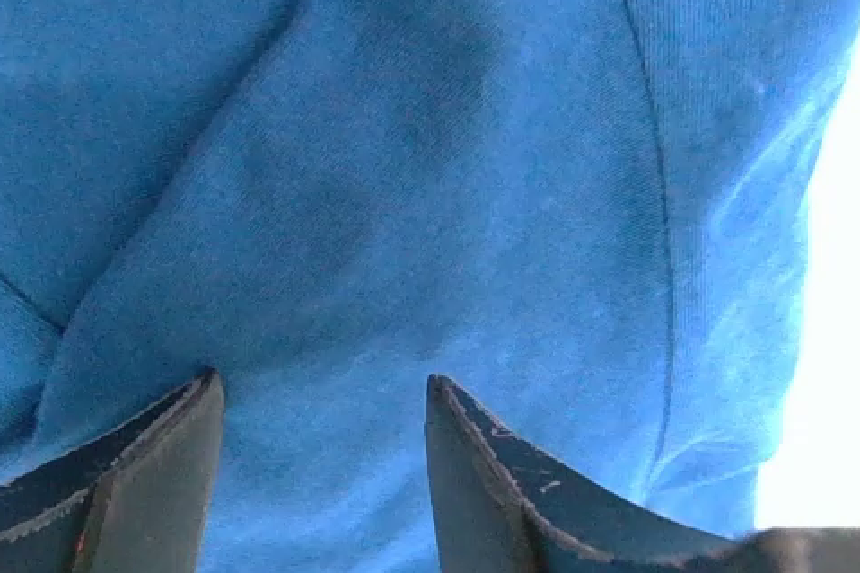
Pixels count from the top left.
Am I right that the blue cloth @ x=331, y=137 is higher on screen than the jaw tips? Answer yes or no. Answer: yes
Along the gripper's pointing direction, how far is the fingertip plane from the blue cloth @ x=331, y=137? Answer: 0.016 meters
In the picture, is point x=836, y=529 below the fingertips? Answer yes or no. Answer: yes
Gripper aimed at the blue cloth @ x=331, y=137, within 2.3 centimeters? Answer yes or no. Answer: no
